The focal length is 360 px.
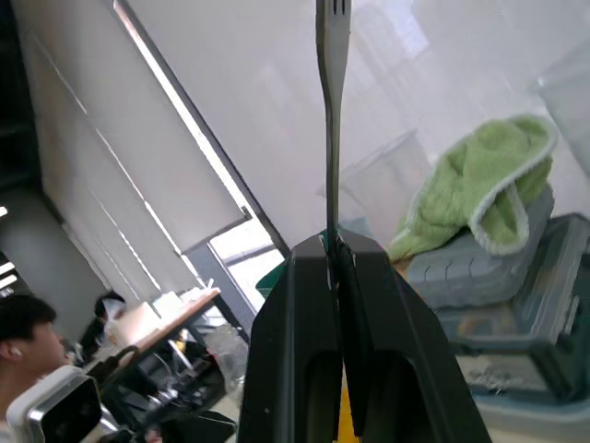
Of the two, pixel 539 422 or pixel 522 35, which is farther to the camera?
pixel 522 35

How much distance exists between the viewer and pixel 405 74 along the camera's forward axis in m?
0.724

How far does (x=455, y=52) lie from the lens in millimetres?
639

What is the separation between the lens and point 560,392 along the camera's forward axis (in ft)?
0.941

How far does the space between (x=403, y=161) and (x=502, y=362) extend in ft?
0.959

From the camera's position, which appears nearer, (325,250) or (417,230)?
(325,250)

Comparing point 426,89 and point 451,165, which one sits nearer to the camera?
point 451,165

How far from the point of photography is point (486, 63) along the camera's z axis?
61.5 cm

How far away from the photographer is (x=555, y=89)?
0.279 meters

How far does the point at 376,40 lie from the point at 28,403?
77.0cm

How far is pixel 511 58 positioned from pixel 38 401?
0.735 meters

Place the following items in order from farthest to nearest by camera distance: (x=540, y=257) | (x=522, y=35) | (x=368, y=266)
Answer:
(x=522, y=35), (x=540, y=257), (x=368, y=266)

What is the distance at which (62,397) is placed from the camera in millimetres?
233

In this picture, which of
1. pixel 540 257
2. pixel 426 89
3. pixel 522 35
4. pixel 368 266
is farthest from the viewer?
pixel 426 89

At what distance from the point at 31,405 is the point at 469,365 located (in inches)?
13.63

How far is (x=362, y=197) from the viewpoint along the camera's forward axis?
0.516 meters

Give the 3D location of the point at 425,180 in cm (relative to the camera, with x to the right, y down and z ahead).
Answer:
(15.4, -4.5, 42.6)

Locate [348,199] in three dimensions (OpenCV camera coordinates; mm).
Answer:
(78, -28, 530)

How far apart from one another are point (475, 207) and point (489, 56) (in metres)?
0.415

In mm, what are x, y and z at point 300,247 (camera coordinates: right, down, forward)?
(2, 7, 85)

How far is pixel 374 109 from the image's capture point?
0.809m

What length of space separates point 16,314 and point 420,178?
3.390ft

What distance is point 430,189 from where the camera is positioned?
0.410 m
